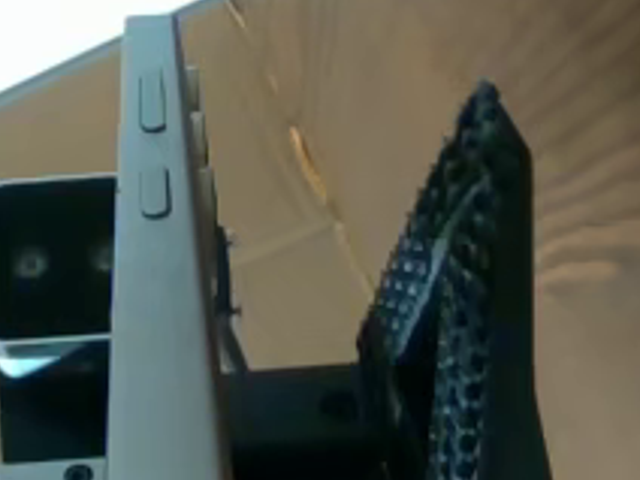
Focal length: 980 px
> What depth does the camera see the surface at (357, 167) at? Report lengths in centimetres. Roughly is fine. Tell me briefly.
The surface at (357, 167) appears at a camera distance of 69 centimetres.
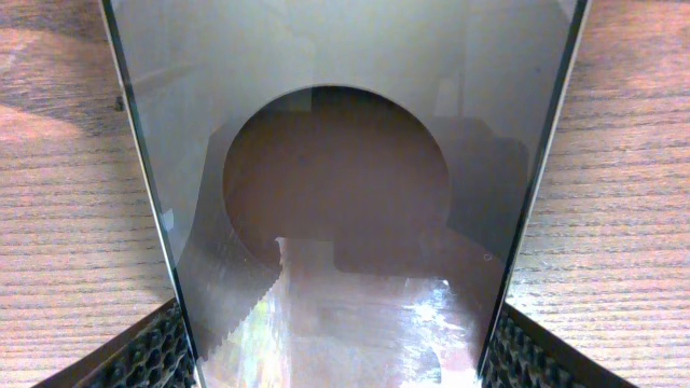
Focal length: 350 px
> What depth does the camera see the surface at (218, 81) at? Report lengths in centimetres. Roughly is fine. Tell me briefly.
The surface at (218, 81) appears at a camera distance of 6 centimetres.
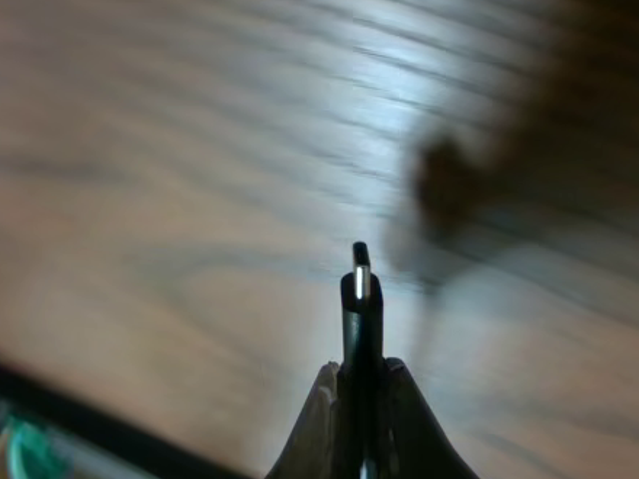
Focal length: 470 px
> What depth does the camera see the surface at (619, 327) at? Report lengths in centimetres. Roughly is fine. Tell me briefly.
The surface at (619, 327) appears at a camera distance of 9 centimetres.
